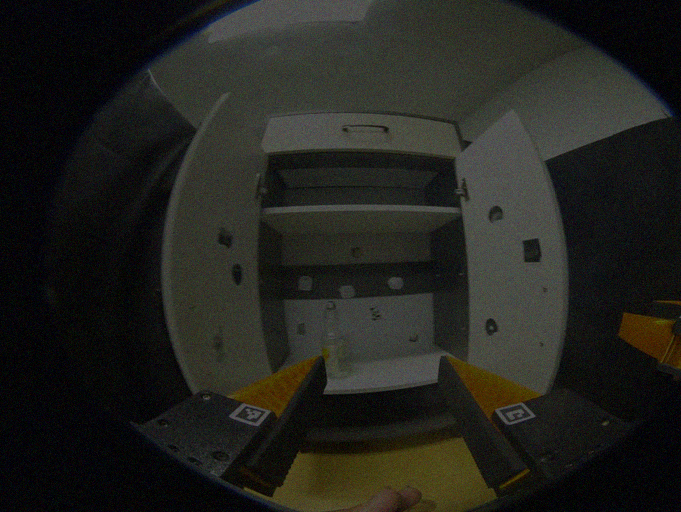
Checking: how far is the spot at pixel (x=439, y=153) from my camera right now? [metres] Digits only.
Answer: 0.440
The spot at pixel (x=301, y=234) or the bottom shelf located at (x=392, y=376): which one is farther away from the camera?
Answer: spot at pixel (x=301, y=234)
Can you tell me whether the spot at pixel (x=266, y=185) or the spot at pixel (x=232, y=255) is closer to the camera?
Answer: spot at pixel (x=232, y=255)
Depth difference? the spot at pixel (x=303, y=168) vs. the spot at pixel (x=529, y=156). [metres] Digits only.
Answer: 0.333
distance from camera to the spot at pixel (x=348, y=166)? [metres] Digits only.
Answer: 0.547
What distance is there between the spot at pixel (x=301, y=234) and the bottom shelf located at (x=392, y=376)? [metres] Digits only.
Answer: 0.516
